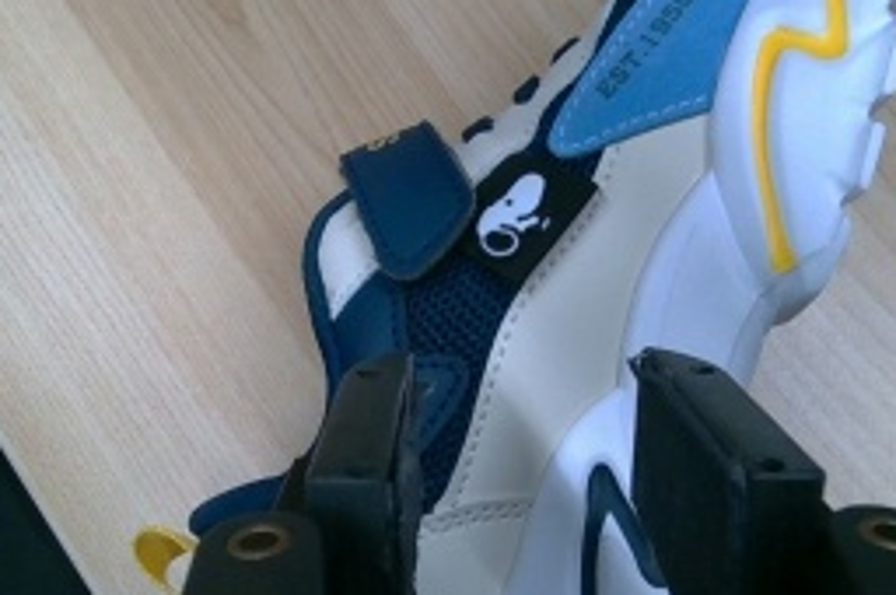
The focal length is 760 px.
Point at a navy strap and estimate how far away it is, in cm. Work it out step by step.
Position in the image: (411, 201)
Edge pixels: (365, 223), (464, 179)
Size in pixels = sqrt((464 - 365)^2 + (223 - 179)^2) = 108 px
Actual size ≈ 2.0 cm
Depth = focal length * actual size / size in pixels = 760 * 2.0 / 108 = 14.1 cm
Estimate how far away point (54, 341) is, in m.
0.210
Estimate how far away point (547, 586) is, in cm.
12.8
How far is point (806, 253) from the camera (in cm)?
12.5
